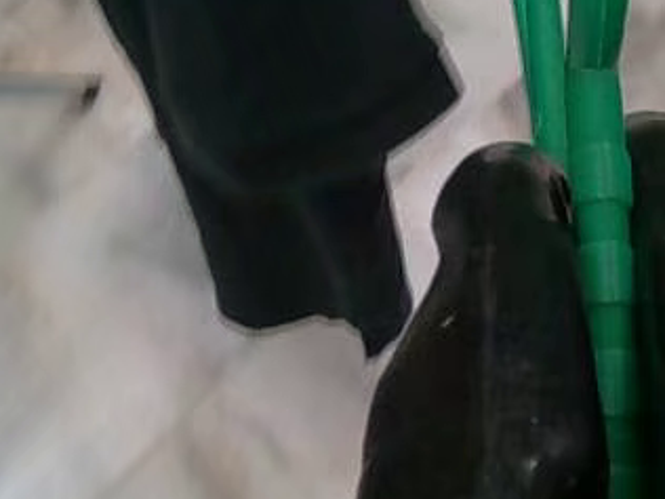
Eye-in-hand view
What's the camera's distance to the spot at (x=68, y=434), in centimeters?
78.9 cm
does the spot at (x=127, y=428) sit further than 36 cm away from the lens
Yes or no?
yes
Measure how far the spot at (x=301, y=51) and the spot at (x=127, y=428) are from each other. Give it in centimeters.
60.8 cm
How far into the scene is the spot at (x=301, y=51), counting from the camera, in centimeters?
23.8 cm
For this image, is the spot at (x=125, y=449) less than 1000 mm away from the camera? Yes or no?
yes
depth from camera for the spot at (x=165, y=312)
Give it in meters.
0.830 m
